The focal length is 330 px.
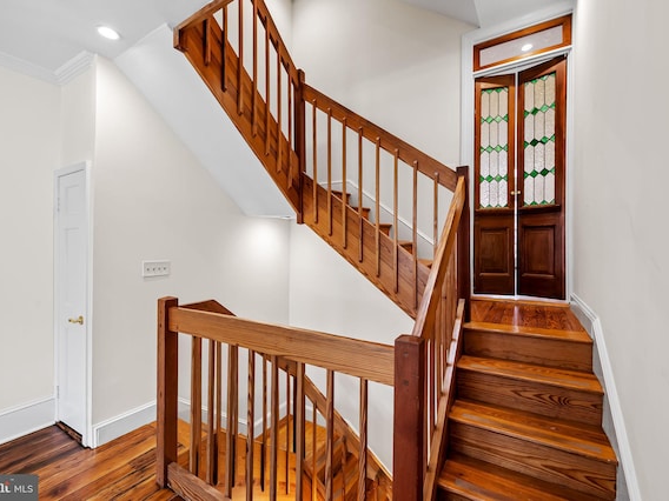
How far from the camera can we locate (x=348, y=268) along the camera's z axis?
11.9 ft

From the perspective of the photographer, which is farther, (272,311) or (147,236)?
(272,311)

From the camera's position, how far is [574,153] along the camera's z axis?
2.67 meters

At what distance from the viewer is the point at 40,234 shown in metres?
2.47

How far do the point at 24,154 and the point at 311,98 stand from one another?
2.14 metres

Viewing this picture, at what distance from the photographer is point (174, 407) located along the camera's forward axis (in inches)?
70.7

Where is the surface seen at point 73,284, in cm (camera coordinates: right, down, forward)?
(-187, 24, 238)

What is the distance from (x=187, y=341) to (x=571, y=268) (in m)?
3.24

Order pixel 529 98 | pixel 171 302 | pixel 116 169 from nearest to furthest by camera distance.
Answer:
pixel 171 302 → pixel 116 169 → pixel 529 98

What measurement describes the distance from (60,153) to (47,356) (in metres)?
1.54

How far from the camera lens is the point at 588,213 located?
210cm

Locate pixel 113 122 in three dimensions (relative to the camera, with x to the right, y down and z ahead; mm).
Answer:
(-1547, -895, 2330)

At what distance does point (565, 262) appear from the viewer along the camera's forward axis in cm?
283

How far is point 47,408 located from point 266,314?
1911 millimetres

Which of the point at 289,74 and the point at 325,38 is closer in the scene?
the point at 289,74

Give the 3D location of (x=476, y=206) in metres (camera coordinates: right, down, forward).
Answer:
(1.39, -0.43, 3.28)

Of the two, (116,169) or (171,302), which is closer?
(171,302)

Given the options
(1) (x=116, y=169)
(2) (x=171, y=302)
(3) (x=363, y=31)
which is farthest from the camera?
(3) (x=363, y=31)

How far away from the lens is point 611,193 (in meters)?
1.55

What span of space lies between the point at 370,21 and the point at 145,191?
2889mm

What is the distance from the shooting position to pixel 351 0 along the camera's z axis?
3.68 m

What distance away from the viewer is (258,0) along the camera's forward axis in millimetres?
2338

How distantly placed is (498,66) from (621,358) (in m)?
2.62
